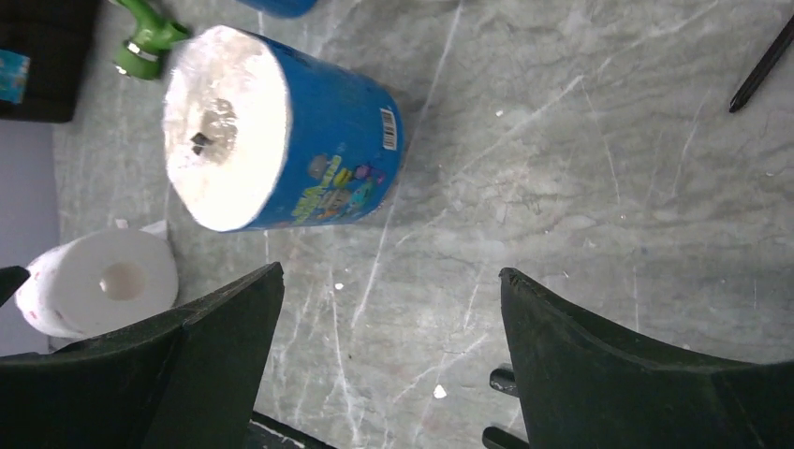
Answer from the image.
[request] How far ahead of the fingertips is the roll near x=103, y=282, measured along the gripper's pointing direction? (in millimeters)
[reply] 122
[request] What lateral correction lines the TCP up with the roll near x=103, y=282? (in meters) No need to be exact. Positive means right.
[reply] -0.28
